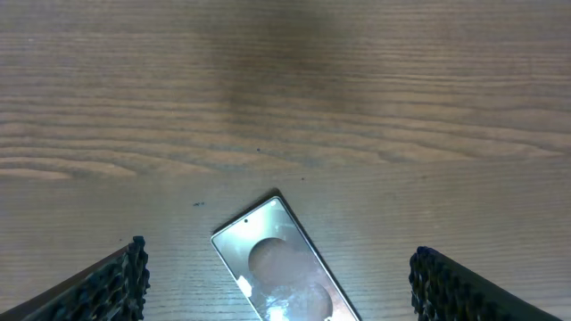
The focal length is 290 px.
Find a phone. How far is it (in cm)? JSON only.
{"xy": [288, 285], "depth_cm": 27.6}
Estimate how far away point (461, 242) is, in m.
0.299
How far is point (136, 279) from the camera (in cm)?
8.5
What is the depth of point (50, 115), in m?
0.274
